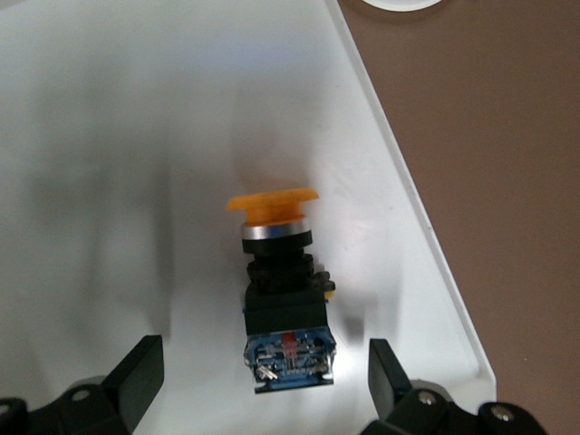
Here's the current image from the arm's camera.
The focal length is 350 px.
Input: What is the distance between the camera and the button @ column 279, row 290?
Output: Judging by eye, the button @ column 279, row 290 is 5.6 in from the camera.
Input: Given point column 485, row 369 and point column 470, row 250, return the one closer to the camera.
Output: Of point column 470, row 250 and point column 485, row 369, the one nearer the lens is point column 485, row 369.
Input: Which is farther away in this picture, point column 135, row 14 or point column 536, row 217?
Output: As for point column 135, row 14 and point column 536, row 217, the farther away is point column 536, row 217.
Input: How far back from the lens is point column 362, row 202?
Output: Along the camera's viewing axis, point column 362, row 202 is 6.6 in out.
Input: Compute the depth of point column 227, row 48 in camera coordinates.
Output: The z-distance from the camera to point column 227, row 48 is 6.5 in.
